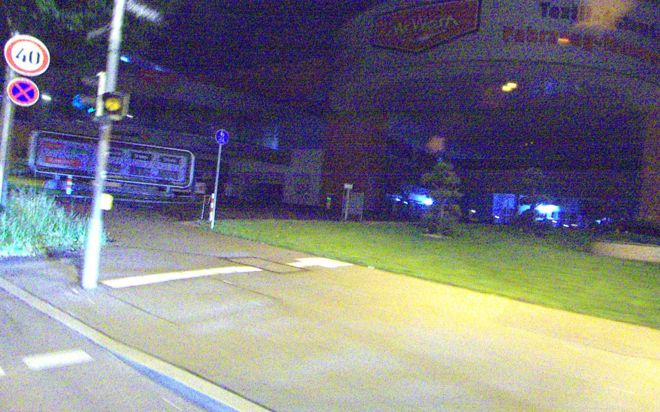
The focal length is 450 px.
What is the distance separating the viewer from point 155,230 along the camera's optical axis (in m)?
12.1

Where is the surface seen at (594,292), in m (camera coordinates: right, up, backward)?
(4.94, -1.56, -8.14)

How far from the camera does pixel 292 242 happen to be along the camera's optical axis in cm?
1208

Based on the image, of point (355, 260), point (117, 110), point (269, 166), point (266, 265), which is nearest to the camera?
point (117, 110)

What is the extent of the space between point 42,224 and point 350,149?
42935mm

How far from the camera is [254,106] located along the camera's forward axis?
2030 inches

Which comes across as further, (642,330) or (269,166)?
(269,166)

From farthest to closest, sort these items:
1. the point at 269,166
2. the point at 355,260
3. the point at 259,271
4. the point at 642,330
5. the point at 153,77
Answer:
1. the point at 269,166
2. the point at 153,77
3. the point at 355,260
4. the point at 259,271
5. the point at 642,330

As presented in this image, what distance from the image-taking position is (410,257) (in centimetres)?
1083

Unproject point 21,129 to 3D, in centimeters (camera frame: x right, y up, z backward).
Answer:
(-3301, 790, -4970)

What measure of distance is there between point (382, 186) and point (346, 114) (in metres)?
11.3

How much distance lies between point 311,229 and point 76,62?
8073mm

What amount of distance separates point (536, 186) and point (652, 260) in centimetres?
602

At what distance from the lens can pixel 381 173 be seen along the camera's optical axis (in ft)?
169

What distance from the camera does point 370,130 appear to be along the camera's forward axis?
162ft

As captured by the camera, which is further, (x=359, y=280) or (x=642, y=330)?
(x=359, y=280)

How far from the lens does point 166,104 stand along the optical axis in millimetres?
51657

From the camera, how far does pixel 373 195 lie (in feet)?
166

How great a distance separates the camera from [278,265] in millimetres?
8954

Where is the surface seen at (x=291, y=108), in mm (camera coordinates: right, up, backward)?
(-4750, 11583, -55772)

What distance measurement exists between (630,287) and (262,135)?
6196cm

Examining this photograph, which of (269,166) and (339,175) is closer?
(339,175)

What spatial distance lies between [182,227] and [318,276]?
23.5 feet
